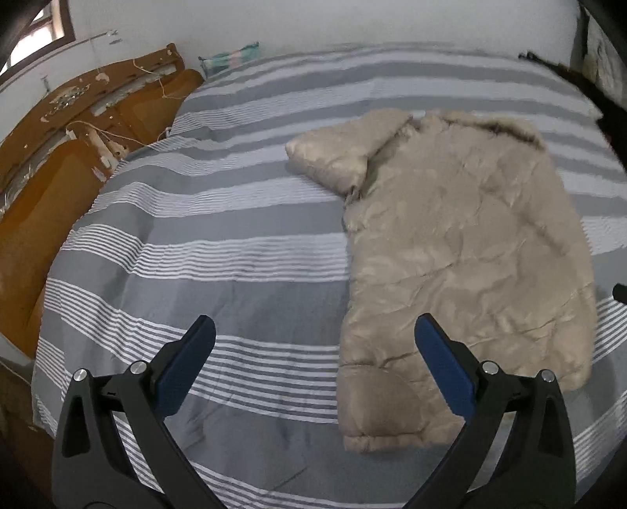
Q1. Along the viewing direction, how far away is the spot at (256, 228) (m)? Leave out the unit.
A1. 0.425

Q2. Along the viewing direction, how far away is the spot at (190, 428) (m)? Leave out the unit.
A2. 0.210

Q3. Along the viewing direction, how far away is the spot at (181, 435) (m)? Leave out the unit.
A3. 0.203

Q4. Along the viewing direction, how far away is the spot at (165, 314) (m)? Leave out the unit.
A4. 0.337

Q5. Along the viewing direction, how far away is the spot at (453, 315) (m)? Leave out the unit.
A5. 0.199

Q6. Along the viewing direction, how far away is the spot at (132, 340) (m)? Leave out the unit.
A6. 0.310

